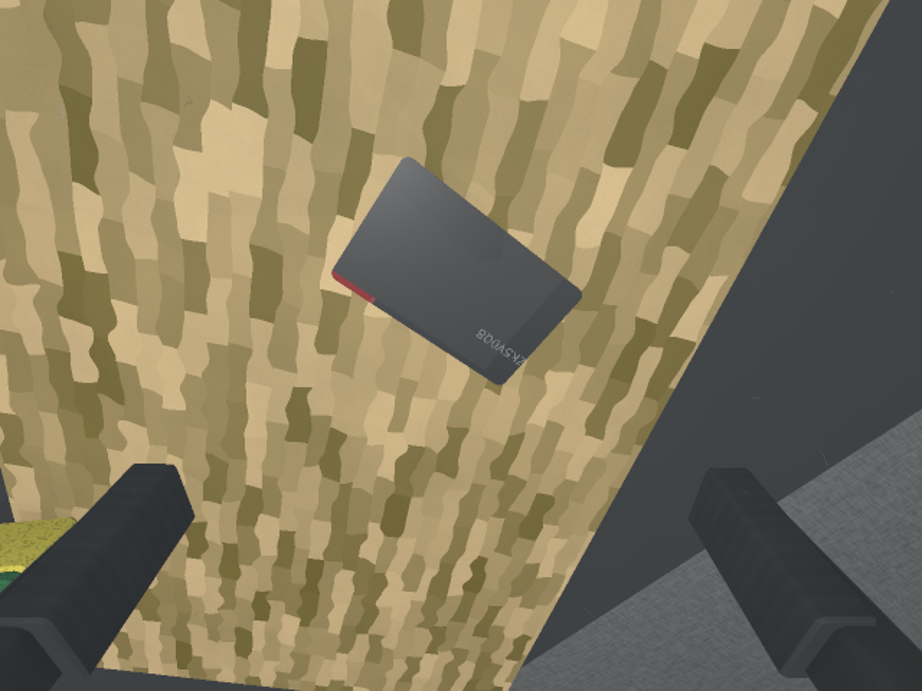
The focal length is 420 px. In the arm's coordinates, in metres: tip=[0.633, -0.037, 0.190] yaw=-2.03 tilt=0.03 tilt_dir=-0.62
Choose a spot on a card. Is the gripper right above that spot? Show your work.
Card: at (454, 275)
Spot straight below the gripper: (448, 310)
Error right in the picture ≈ 0.002 m
Error up in the picture ≈ 0.014 m
Picture right, in the arm's axes = (cos(yaw), sin(yaw)) = (cos(-2.03), sin(-2.03)) = (-0.443, -0.896)
Picture up, in the arm's axes = (-sin(yaw), cos(yaw)) = (0.896, -0.443)
Move = error right × picture right + error up × picture up = 0.002 × (-0.443, -0.896) + 0.014 × (0.896, -0.443) = (0.012, -0.008) m
Target = tip + move = (0.633, -0.037) + (0.012, -0.008) = (0.645, -0.045) m
Length of the move = √(0.012² + (-0.008)²) = 0.014 m
Lined up (within 0.02 m)? 0.014 < 0.02, so yes
